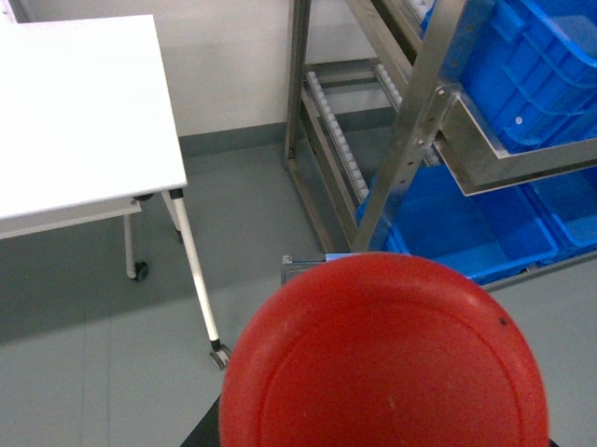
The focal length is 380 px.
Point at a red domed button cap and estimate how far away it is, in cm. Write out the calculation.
Position in the image: (384, 358)
Edges: (234, 349), (530, 349)
Size in pixels = 530 − 234 = 296 px
Actual size ≈ 5.5 cm
Distance = focal length × actual size ÷ size in pixels = 380 × 5.5 ÷ 296 = 7.1 cm
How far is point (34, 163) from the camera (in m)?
0.519
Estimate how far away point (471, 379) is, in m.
0.065
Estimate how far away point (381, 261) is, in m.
0.073
